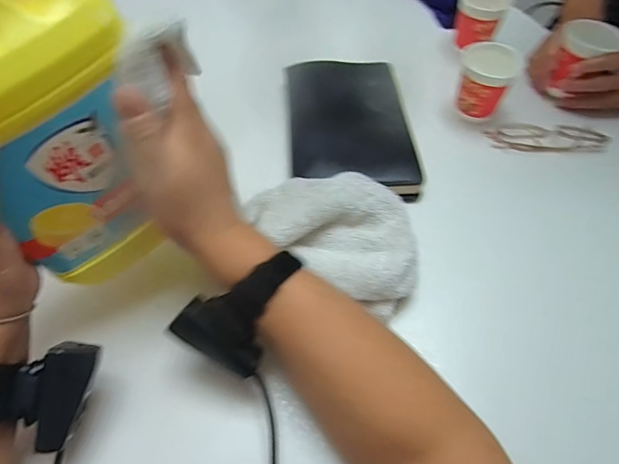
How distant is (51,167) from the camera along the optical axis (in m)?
0.252

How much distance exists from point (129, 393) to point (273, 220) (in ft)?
0.627

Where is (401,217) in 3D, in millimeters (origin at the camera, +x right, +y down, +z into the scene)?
(84, -12, 360)

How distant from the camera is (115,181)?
0.938ft

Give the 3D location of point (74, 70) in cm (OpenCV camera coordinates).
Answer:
(-13.4, -9.2, 23.9)

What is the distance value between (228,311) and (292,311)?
0.046 meters

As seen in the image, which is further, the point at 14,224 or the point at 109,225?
the point at 109,225

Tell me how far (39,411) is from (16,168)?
6.29 inches

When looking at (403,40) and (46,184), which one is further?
(403,40)

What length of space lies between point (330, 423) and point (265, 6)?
717 mm

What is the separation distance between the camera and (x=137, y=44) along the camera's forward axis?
25.1 cm

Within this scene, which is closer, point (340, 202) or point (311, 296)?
point (311, 296)

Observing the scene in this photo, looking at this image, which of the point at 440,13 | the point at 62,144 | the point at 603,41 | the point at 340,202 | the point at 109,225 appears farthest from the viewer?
the point at 440,13

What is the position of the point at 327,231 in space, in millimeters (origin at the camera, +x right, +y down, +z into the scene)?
(17, 1, 373)

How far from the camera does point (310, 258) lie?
35.9 centimetres

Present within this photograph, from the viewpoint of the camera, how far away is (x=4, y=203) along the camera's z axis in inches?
9.68

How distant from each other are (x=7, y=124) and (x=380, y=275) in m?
0.265

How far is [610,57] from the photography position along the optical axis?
0.470 metres

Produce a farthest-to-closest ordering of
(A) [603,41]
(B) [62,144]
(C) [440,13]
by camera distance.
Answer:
(C) [440,13] > (A) [603,41] > (B) [62,144]

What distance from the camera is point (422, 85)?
0.677m

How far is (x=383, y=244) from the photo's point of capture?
0.352m

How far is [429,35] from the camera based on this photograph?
0.656 meters
